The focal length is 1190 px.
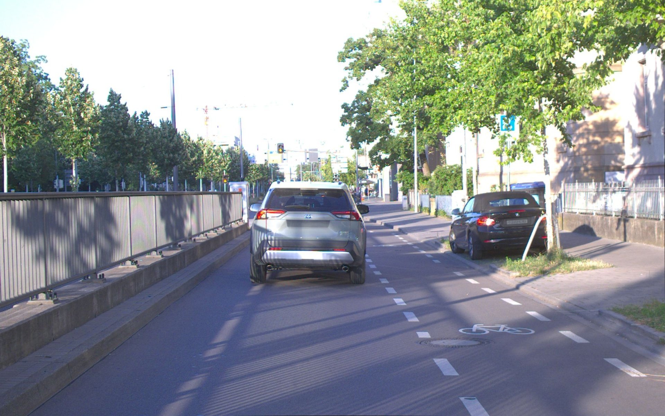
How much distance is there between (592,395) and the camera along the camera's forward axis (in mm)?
8786

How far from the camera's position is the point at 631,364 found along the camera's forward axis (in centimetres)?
1049

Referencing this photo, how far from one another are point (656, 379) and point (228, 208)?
20808 mm

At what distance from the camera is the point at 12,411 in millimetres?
7325

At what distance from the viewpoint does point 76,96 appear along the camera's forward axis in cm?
4746

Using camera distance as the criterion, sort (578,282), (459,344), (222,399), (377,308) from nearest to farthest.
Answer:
(222,399), (459,344), (377,308), (578,282)

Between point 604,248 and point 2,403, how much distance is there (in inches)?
775

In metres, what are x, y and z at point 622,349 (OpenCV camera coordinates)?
(2.79, 1.39, 11.34)

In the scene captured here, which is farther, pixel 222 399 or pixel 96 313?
pixel 96 313

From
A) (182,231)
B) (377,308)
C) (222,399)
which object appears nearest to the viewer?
(222,399)

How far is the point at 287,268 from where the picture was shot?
18.2 meters

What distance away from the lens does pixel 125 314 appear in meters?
12.8

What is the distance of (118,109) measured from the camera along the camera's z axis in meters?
57.3

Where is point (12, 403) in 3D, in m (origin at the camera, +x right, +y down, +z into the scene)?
(-2.02, 1.25, 7.53)

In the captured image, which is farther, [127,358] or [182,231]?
[182,231]

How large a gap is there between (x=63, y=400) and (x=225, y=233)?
19574mm

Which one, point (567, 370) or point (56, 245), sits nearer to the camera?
point (567, 370)

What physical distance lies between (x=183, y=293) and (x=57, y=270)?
470 centimetres

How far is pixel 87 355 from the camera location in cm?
968

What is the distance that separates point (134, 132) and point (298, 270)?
131ft

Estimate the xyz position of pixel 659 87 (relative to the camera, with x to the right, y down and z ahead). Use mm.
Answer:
(9010, -3145, 32453)

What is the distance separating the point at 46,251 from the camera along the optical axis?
35.1ft

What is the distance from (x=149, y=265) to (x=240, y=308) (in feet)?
6.64
